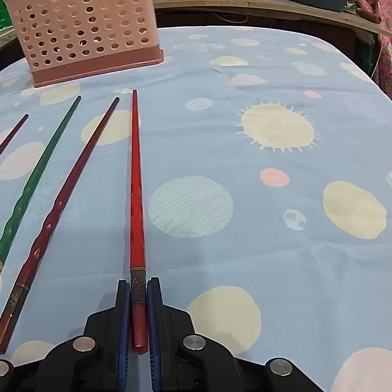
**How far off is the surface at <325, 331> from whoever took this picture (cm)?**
10.8 centimetres.

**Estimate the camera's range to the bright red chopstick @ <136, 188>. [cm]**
16.9 centimetres.

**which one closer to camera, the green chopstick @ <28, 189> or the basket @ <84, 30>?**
The green chopstick.

